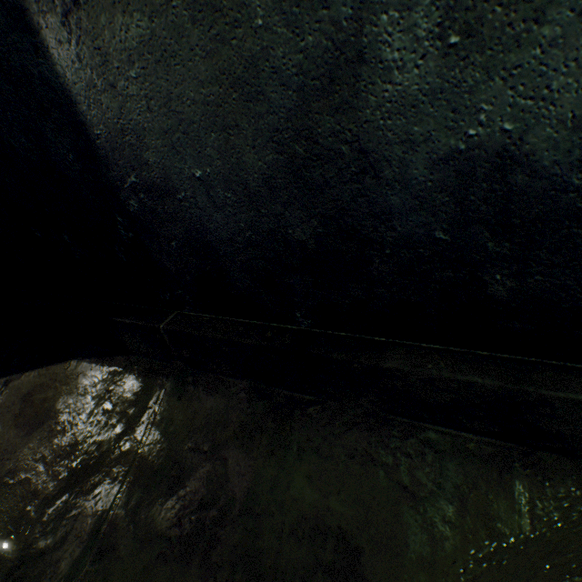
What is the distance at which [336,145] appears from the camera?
0.67 m

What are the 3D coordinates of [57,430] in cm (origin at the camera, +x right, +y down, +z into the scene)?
(-108, 65, 135)

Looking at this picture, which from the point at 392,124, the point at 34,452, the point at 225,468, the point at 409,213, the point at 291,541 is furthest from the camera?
the point at 34,452

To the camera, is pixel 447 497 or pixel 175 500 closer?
pixel 447 497

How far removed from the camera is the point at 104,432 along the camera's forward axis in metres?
1.26

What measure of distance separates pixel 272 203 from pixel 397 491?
890mm

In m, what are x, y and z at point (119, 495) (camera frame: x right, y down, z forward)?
(-0.64, 0.77, 1.09)

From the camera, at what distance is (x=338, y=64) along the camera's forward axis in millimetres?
579

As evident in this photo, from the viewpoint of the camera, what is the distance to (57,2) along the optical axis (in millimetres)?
719

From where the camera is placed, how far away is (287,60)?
607 mm

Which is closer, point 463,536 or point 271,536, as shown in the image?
point 463,536

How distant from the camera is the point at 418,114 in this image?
58cm

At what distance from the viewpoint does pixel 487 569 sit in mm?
698

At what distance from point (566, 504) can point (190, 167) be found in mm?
1298

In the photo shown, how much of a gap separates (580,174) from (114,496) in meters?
1.65

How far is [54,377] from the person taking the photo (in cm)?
151

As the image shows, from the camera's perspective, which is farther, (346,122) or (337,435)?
(337,435)

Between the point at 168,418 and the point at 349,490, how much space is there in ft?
2.44

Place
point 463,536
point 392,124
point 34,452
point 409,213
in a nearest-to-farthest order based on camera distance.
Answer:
point 392,124 → point 409,213 → point 463,536 → point 34,452

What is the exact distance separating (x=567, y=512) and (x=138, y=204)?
1.48 metres

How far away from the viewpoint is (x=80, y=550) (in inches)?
40.3

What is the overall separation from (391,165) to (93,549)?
154 centimetres

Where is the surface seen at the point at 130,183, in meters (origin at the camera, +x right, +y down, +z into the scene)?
(-0.53, -0.36, 0.97)
